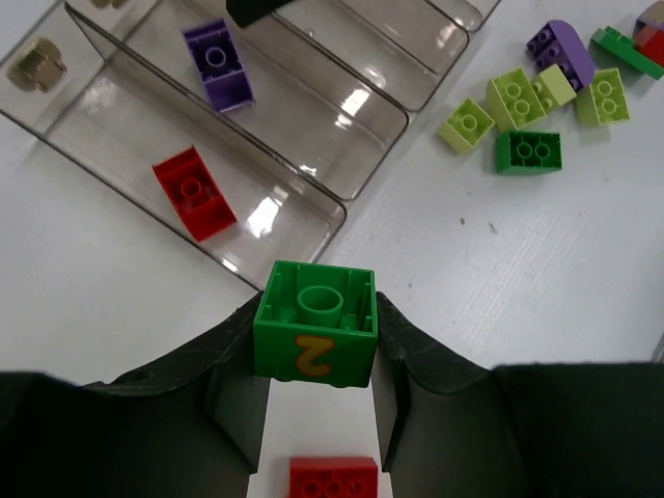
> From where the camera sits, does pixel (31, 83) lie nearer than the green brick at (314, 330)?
no
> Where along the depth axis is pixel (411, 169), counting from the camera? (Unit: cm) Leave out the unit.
33.8
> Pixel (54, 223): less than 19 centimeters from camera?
no
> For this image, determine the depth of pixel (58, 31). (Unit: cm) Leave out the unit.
26.5
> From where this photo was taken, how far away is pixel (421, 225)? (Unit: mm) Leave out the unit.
335
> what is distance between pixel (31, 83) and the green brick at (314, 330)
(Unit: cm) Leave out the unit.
29.1
